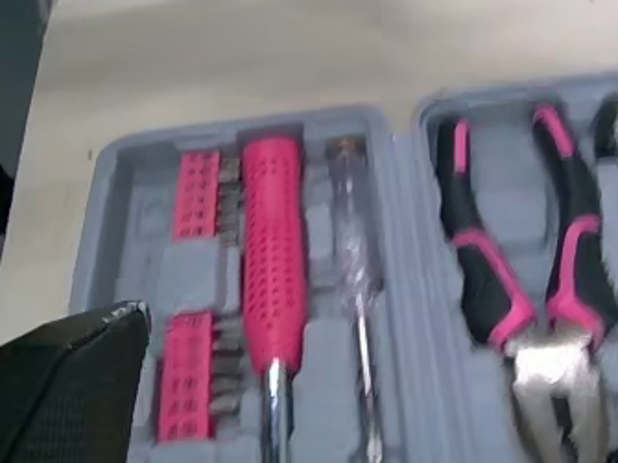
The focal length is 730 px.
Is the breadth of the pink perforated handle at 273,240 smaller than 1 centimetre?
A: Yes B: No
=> B
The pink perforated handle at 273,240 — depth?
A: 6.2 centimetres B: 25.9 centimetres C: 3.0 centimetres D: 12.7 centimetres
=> B
